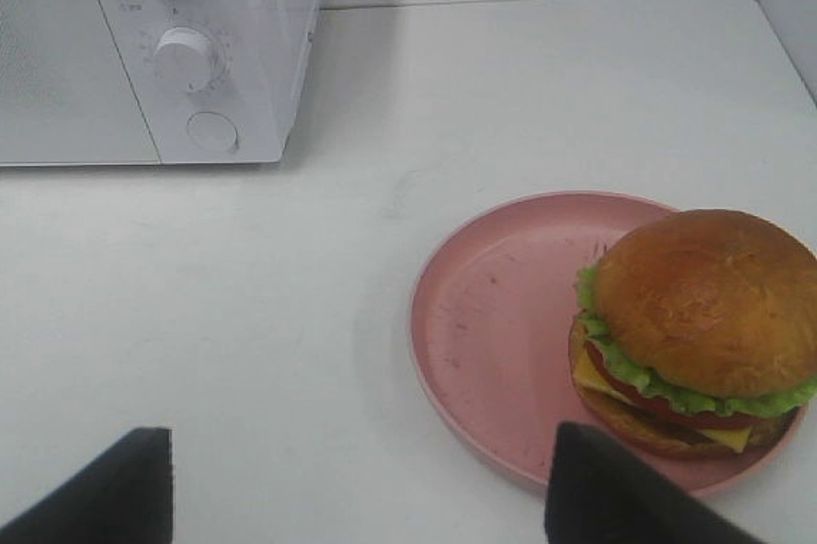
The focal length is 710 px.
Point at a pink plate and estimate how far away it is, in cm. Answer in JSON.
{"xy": [494, 298], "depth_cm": 43.7}
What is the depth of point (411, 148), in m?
0.542
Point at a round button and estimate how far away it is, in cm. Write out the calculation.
Pixel: (211, 129)
Edge pixels: (188, 132), (236, 132)
Span in pixels = 236 - 188 = 48 px
Real span ≈ 3.4 cm
Distance = focal length · real span / span in pixels = 710 · 3.4 / 48 = 50.3 cm
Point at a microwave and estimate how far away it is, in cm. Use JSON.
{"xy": [30, 69], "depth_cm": 47.4}
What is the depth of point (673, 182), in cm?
49.7
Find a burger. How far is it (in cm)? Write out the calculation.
Pixel: (694, 332)
Edge pixels: (693, 211), (693, 457)
Span in pixels = 457 - 211 = 246 px
Real span ≈ 11.7 cm
Distance = focal length · real span / span in pixels = 710 · 11.7 / 246 = 33.8 cm
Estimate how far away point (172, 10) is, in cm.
43.2
